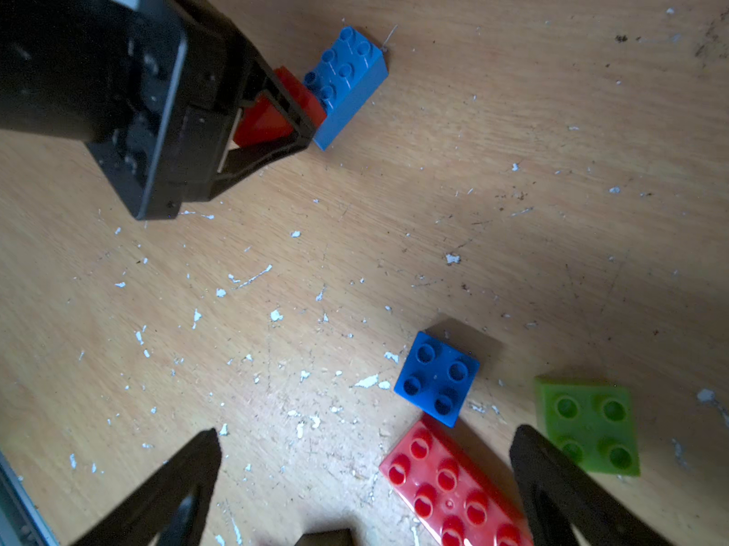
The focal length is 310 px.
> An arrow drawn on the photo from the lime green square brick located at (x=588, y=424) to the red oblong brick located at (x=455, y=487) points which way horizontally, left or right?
left
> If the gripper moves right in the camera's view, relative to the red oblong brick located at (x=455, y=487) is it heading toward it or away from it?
toward it
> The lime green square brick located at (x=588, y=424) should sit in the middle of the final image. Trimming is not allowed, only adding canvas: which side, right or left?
right
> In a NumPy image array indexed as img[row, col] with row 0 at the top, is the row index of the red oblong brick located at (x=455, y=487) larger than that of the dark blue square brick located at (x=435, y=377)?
yes
